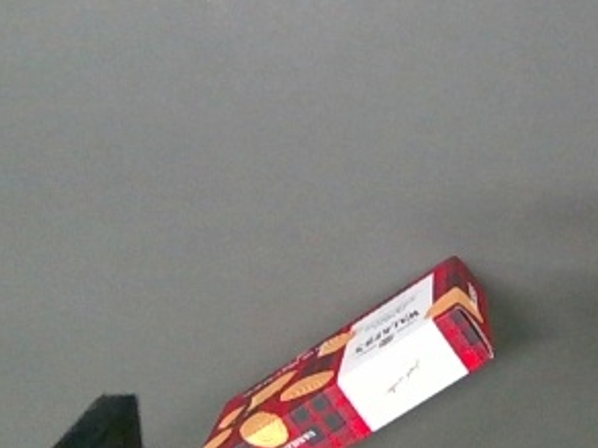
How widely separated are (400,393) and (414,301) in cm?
8.9

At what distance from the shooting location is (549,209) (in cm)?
53.6

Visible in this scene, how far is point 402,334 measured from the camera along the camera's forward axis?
527 mm

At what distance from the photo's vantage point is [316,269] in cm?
57.6

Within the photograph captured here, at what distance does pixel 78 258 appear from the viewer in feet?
1.986

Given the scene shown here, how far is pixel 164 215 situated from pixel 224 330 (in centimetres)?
9.3

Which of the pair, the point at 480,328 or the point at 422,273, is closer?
the point at 480,328

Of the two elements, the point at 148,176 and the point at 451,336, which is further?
the point at 148,176

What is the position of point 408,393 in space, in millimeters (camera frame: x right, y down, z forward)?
(67, 101, 483)

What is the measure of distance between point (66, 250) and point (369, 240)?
21.8cm

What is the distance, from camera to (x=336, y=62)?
53.6 cm

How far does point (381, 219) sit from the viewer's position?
55.8cm

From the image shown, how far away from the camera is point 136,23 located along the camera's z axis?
55.4 cm

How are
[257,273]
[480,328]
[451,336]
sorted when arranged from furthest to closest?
[257,273] → [480,328] → [451,336]

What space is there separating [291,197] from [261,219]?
2.8 cm

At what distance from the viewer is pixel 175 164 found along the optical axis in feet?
1.883

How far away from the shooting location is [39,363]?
2.075 ft

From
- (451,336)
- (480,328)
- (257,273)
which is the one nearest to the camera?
(451,336)

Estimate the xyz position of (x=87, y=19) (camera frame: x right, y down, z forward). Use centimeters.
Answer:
(-14.3, -14.1, 56.0)

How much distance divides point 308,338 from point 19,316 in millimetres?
210

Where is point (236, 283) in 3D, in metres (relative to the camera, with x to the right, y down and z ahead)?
(-0.042, 0.041, 0.589)

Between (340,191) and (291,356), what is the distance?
156mm

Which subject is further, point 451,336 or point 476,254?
point 476,254
